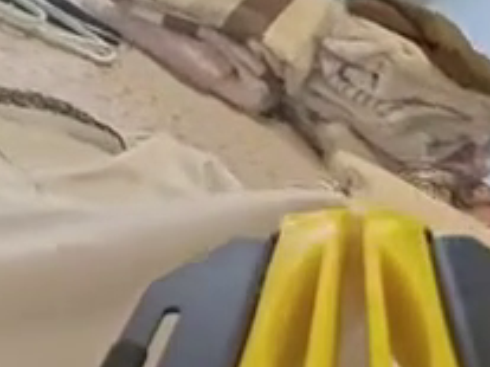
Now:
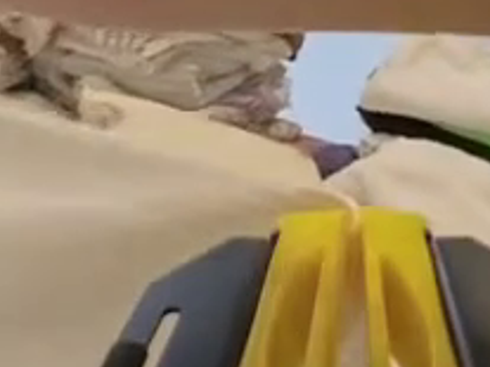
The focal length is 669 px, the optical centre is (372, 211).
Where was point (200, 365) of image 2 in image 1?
on the gripper
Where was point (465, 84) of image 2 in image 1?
out of view
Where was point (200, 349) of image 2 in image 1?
on the gripper
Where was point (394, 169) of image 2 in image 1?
out of view
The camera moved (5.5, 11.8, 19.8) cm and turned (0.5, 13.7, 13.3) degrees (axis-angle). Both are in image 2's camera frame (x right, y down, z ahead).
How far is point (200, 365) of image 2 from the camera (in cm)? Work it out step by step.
Match in image 1: it moves with the camera, so can't triangulate
Estimated depth ≈ 8.6 cm
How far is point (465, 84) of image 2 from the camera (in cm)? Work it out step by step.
Match in image 1: out of view, so can't triangulate
Estimated depth ≈ 93.2 cm
